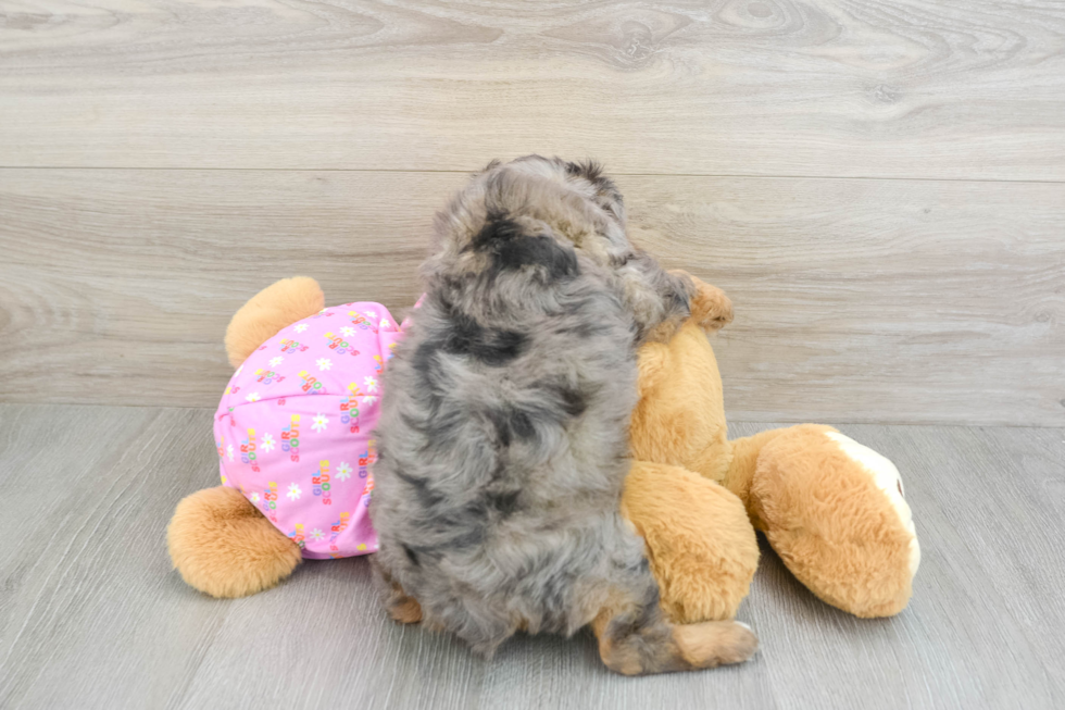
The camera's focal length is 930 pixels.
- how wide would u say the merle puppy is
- 12.8 centimeters.
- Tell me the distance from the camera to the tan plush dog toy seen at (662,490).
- 51.3 centimeters.
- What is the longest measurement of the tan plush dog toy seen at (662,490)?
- 41.4 centimeters.
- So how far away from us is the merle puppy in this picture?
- 46.3 centimeters.
